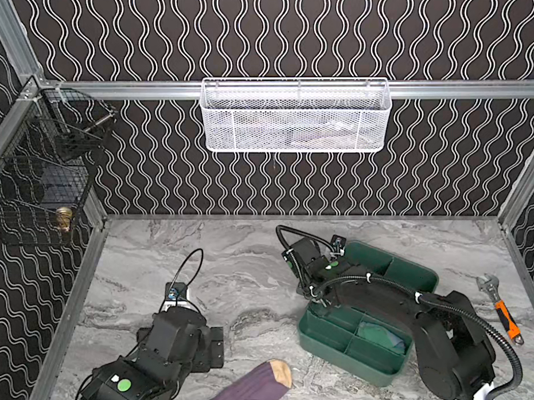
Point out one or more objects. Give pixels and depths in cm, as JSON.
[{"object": "blue orange striped sock", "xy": [364, 328], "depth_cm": 93.5}]
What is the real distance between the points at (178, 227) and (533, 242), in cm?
96.8
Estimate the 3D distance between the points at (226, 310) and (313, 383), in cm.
27.3
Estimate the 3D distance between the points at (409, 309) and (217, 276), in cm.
60.6
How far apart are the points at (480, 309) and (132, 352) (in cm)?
83.2
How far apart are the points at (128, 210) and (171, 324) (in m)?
0.808
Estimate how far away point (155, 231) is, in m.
1.197
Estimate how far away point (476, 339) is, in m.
0.590
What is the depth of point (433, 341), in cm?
55.8
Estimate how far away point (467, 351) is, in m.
0.571
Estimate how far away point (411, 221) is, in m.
1.230
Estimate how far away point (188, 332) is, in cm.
56.5
